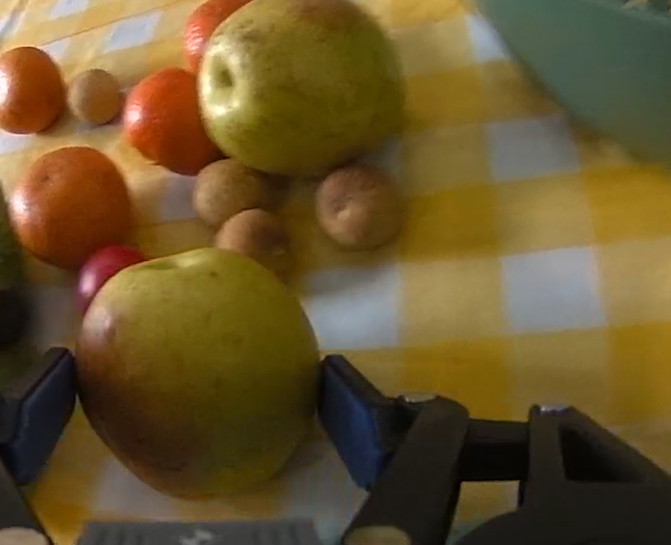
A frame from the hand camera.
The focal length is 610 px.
The surface at (467, 144) and the surface at (290, 364) sit about 12.3 cm from each other.
The range from the camera to the surface at (355, 11) is 18.1 cm.
Weighing the surface at (114, 49) against the surface at (555, 291) for camera distance, the nearer is the surface at (555, 291).
The estimated depth of the surface at (467, 144) from the camera is 21.3 cm.
The camera depth at the surface at (313, 80) is 17.3 cm.
